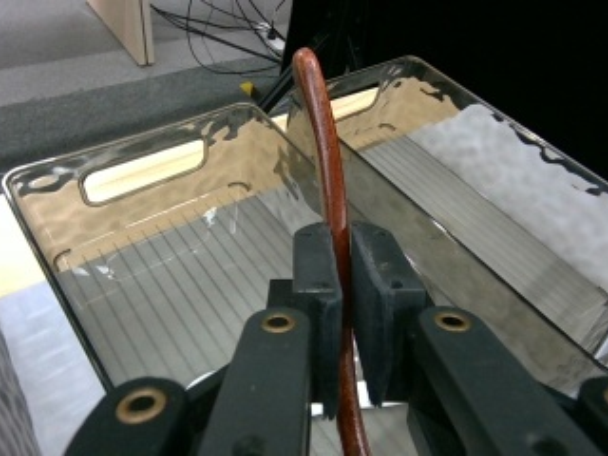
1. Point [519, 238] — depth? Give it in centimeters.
35.7
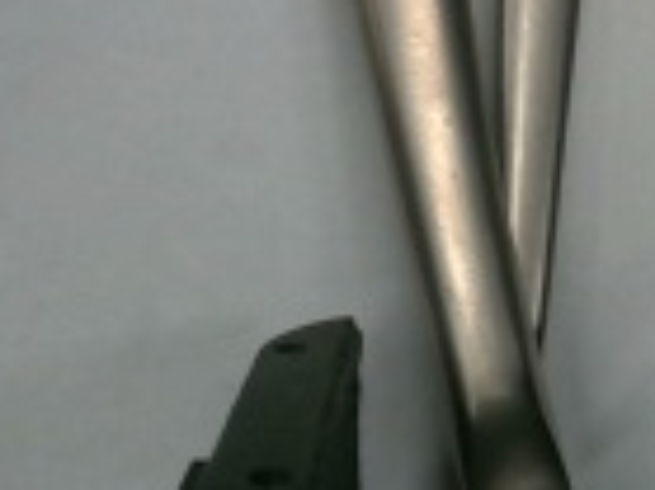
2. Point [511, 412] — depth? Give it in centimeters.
10.6
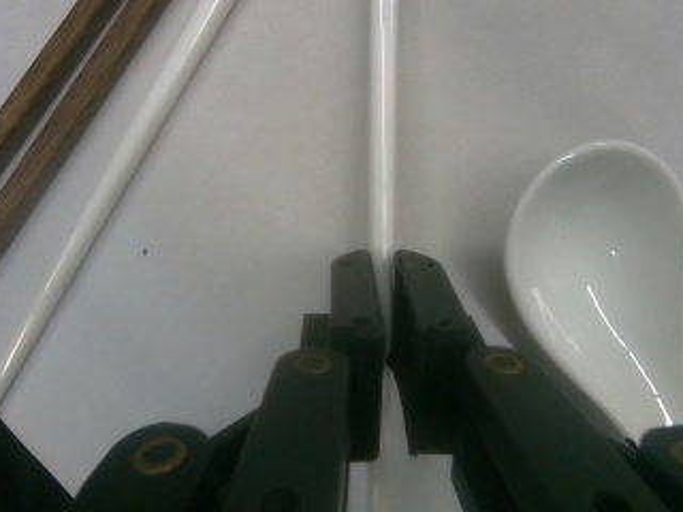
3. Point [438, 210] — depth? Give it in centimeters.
12.0
